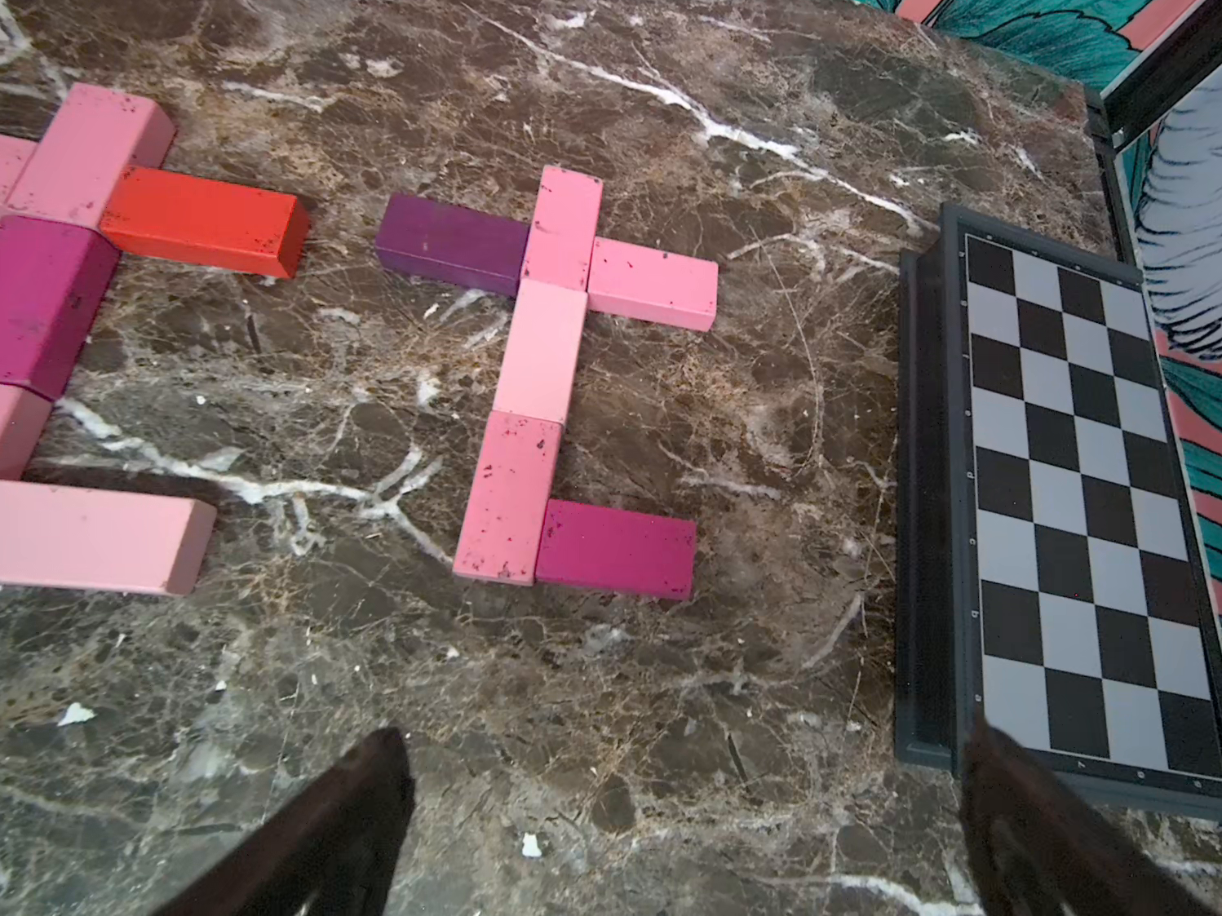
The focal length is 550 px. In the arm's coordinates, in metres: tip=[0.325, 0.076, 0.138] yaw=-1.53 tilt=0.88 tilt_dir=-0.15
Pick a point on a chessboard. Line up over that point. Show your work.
Chessboard: pixel (1055, 618)
Spot straight below the gripper: (611, 716)
Gap right in the image ≈ 0.178 m
Gap up in the image ≈ 0.034 m
Image right, in the arm's axes = (cos(yaw), sin(yaw)) = (cos(-1.53), sin(-1.53)) = (0.041, -0.999)
Image up, in the arm's axes = (-sin(yaw), cos(yaw)) = (0.999, 0.041)
Move = gap right × image right + gap up × image up = 0.178 × (0.041, -0.999) + 0.034 × (0.999, 0.041) = (0.041, -0.176) m
New position = tip + move = (0.325, 0.076) + (0.041, -0.176) = (0.366, -0.100) m
Length of the move = √(0.041² + (-0.176)²) = 0.181 m
Already lined up (within 0.02 m)? 0.181 ≥ 0.02, so no
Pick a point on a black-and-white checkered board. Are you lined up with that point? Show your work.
Black-and-white checkered board: pixel (1093, 686)
Spot straight below the gripper: (611, 716)
Gap right in the image ≈ 0.190 m
Gap up in the image ≈ 0.010 m
Image right, in the arm's axes = (cos(yaw), sin(yaw)) = (cos(-1.53), sin(-1.53)) = (0.041, -0.999)
Image up, in the arm's axes = (-sin(yaw), cos(yaw)) = (0.999, 0.041)
Move = gap right × image right + gap up × image up = 0.190 × (0.041, -0.999) + 0.010 × (0.999, 0.041) = (0.018, -0.189) m
New position = tip + move = (0.325, 0.076) + (0.018, -0.189) = (0.343, -0.113) m
Length of the move = √(0.018² + (-0.189)²) = 0.190 m
Lined up (within 0.02 m)? 0.190 ≥ 0.02, so no
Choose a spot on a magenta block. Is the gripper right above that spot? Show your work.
Magenta block: pixel (609, 550)
Spot straight below the gripper: (611, 716)
Gap right in the image ≈ -0.006 m
Gap up in the image ≈ 0.054 m
Image right, in the arm's axes = (cos(yaw), sin(yaw)) = (cos(-1.53), sin(-1.53)) = (0.041, -0.999)
Image up, in the arm's axes = (-sin(yaw), cos(yaw)) = (0.999, 0.041)
Move = gap right × image right + gap up × image up = -0.006 × (0.041, -0.999) + 0.054 × (0.999, 0.041) = (0.054, 0.008) m
New position = tip + move = (0.325, 0.076) + (0.054, 0.008) = (0.379, 0.084) m
Length of the move = √(0.054² + 0.008²) = 0.055 m
Lined up (within 0.02 m)? 0.055 ≥ 0.02, so no
